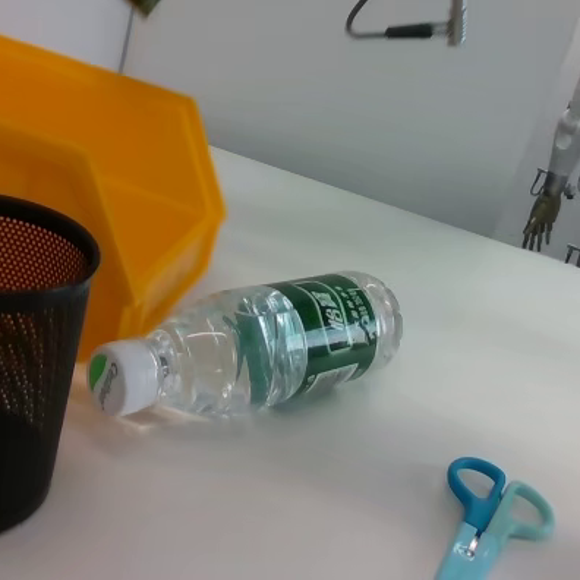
> open gripper how much for the bottle?
5.8 cm
> Guess how far the scissors is from the lens.
39.9 cm
> Straight-line distance, the scissors seen at (488, 528) to the bottle seen at (248, 349)?
13.3 cm
